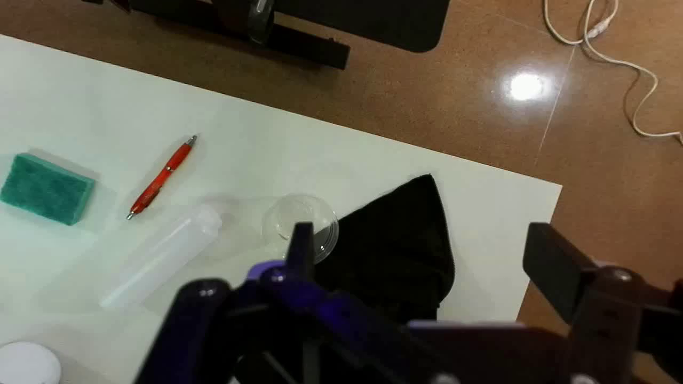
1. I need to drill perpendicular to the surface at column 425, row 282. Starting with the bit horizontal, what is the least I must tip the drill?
72°
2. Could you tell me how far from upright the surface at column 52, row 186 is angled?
88°
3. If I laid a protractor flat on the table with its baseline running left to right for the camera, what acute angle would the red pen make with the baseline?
50°
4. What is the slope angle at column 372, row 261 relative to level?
48°
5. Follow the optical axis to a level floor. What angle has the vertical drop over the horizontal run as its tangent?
73°
